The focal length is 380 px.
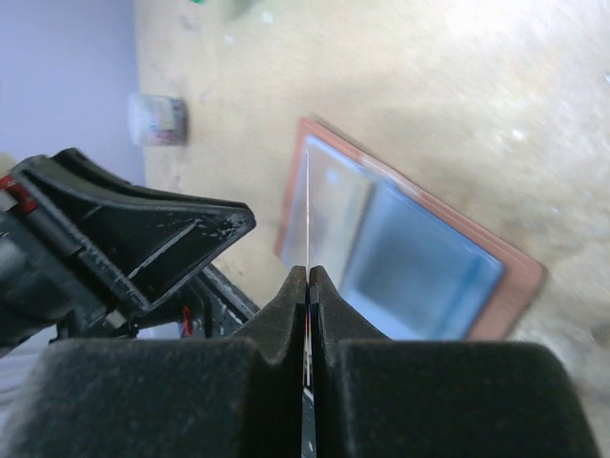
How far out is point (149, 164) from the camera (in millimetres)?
649

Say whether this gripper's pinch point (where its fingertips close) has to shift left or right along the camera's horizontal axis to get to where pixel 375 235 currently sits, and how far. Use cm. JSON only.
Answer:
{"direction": "right", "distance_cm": 3.4}

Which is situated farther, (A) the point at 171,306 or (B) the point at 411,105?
(A) the point at 171,306

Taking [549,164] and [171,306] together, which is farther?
[171,306]

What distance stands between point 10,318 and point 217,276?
21.7cm

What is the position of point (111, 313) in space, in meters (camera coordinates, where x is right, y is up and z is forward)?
(-0.107, -0.043, 0.200)

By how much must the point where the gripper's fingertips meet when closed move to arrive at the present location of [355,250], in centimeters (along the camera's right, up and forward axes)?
(2.6, 0.7, 6.1)

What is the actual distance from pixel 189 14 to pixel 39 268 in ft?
1.06

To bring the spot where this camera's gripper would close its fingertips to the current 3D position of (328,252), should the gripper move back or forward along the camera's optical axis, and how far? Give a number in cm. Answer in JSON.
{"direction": "forward", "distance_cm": 8.3}

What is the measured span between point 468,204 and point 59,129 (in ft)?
2.29

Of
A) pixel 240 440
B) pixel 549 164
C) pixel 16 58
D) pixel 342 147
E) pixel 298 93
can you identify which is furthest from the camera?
pixel 16 58

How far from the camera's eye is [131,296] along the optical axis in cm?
20.4

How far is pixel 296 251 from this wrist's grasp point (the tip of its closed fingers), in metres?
0.12

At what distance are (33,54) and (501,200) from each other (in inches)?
28.61

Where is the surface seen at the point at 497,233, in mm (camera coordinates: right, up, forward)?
(71, 0, 141)

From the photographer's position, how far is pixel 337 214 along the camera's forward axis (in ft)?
0.72

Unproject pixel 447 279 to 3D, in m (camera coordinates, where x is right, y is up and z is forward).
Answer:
(0.058, -0.019, 0.160)

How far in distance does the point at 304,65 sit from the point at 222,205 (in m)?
0.10

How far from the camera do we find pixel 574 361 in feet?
0.41

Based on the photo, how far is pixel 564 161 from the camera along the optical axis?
0.391 ft

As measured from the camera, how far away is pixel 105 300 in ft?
0.66

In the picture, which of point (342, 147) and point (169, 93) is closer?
point (342, 147)

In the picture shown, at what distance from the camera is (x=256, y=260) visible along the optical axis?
1.068 ft

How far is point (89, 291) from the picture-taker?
194 millimetres

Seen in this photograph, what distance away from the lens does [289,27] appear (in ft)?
0.79

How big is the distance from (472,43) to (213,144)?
0.936 ft

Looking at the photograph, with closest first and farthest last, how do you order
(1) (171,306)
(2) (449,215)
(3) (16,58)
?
(2) (449,215) < (1) (171,306) < (3) (16,58)
